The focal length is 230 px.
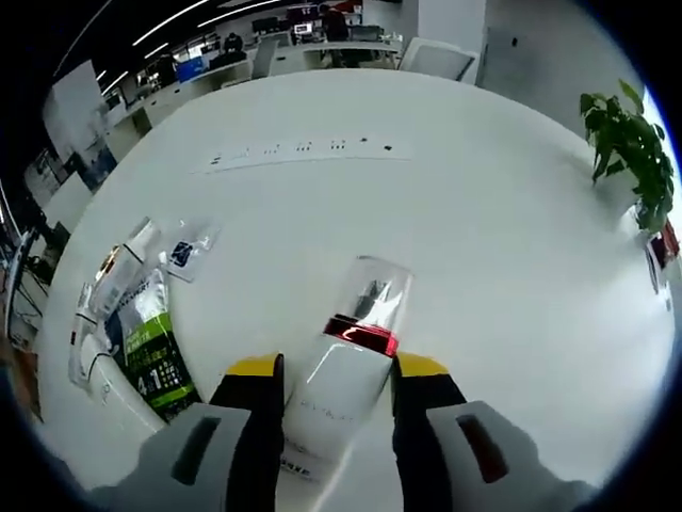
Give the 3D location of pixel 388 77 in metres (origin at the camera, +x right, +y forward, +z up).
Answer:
(0.144, 0.480, 0.514)

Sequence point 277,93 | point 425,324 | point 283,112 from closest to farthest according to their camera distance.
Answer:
point 425,324, point 283,112, point 277,93

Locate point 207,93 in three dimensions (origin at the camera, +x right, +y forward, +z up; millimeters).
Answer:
(-1367, 1586, 1715)

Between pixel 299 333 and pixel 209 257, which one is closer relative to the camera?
pixel 299 333

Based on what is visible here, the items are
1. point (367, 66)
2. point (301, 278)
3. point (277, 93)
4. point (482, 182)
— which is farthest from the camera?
point (367, 66)

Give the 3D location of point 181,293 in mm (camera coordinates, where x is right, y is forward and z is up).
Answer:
(-132, 155, -31)

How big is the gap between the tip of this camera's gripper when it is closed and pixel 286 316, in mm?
51

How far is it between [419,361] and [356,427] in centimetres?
4.2

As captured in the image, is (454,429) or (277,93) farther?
(277,93)

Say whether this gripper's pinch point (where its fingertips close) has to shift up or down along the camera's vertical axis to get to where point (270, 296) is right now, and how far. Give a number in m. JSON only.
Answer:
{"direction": "up", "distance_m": 0.028}

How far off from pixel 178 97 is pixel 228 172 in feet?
8.017

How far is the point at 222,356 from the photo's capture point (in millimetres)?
129

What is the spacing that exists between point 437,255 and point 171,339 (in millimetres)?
217

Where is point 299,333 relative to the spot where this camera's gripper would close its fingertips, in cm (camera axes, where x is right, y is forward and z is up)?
(-3.6, 1.0, 0.6)

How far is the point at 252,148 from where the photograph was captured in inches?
10.46

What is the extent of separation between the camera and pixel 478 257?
160mm

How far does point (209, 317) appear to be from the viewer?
0.476 ft

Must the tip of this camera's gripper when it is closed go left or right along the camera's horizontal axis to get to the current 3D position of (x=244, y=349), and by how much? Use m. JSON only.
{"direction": "left", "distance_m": 0.074}

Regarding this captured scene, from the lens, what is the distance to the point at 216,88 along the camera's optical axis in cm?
162.3

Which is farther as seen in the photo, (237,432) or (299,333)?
(299,333)

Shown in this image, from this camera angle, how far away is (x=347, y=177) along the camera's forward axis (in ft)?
0.707

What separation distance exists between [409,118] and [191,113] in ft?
1.990

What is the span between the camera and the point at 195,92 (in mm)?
1479

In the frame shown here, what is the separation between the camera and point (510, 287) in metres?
0.143

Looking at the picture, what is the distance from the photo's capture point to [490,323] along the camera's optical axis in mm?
131

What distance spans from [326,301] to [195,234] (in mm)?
148

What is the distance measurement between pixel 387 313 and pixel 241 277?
4.48 inches
